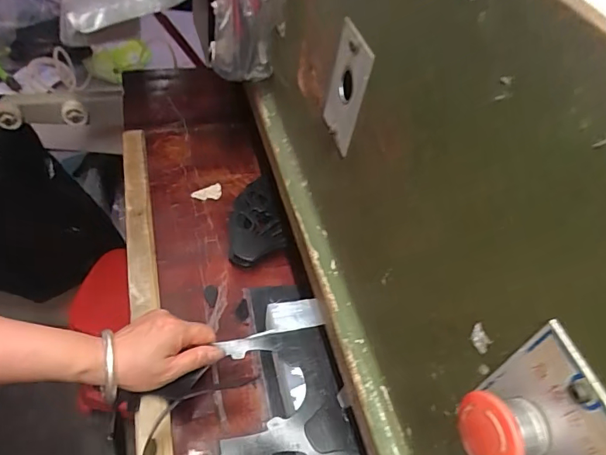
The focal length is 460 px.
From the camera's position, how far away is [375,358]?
38.4cm

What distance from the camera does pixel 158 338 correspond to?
0.400m

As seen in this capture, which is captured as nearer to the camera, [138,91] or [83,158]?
[138,91]

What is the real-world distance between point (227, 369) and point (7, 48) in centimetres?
95.5

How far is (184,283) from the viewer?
1.793 ft

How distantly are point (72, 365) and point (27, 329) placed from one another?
49 mm

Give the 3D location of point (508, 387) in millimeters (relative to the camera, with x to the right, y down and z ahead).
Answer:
(101, 81, 235)

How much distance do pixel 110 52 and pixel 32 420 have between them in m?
0.985

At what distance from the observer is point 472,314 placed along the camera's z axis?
0.262m

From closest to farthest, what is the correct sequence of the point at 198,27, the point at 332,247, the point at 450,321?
1. the point at 450,321
2. the point at 332,247
3. the point at 198,27

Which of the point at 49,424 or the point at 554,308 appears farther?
the point at 49,424

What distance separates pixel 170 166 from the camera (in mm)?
685

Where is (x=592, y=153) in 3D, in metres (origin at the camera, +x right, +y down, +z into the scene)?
(0.108, -0.027, 0.189)

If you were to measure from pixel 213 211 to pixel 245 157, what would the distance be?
0.392 ft

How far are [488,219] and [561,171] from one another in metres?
0.049

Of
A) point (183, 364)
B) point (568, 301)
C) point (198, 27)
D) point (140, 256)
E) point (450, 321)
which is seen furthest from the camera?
point (198, 27)

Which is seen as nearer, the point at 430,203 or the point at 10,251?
the point at 430,203

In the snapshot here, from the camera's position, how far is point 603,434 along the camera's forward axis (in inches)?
7.36

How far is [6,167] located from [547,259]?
0.913 metres

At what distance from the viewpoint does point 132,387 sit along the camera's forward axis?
39.6cm

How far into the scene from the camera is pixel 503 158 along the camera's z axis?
0.776ft

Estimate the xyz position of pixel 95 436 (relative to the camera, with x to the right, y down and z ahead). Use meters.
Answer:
(-0.577, 0.580, 1.181)

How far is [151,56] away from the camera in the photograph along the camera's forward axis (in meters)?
1.154
